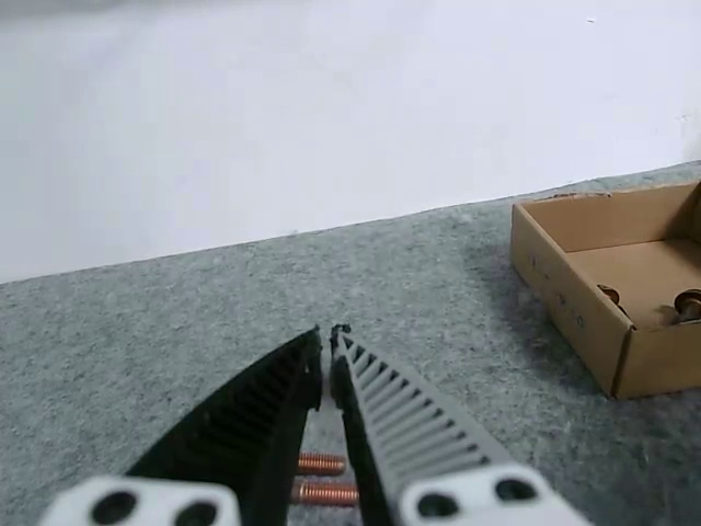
**Question:** Say the depth of the surface at (x=244, y=59).
**Answer:** about 41.7 cm

**Question:** Pick the farther one: the surface at (x=206, y=258) or the surface at (x=659, y=424).
**Answer:** the surface at (x=206, y=258)

**Question:** need distance the surface at (x=659, y=424) to the surface at (x=282, y=83)
**Answer:** about 36.8 cm

**Question:** In the actual world, the surface at (x=67, y=220) is how far from the surface at (x=206, y=258)?
**Answer:** about 12.9 cm

**Question:** What depth would a depth sensor at the camera report for the surface at (x=519, y=107)?
**Answer:** about 47.1 cm

